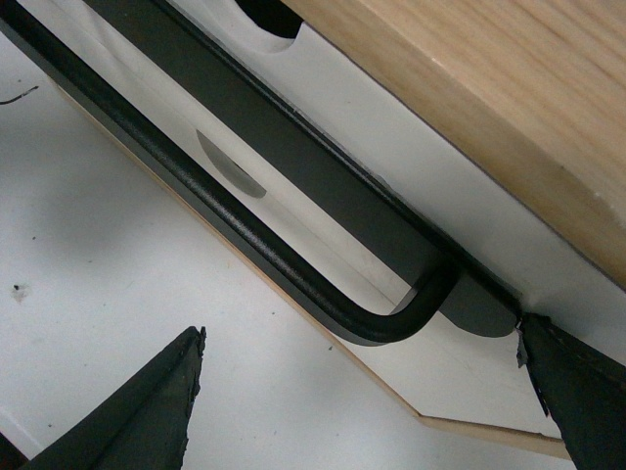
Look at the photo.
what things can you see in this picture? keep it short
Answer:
a bar handle, a white panel, a wooden board, a pale surface and gripper fingers
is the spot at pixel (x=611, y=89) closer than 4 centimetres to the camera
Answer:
no
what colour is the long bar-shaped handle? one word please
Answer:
black
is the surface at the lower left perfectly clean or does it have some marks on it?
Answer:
it has a few small specks and marks on it.
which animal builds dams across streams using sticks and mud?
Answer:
a beaver
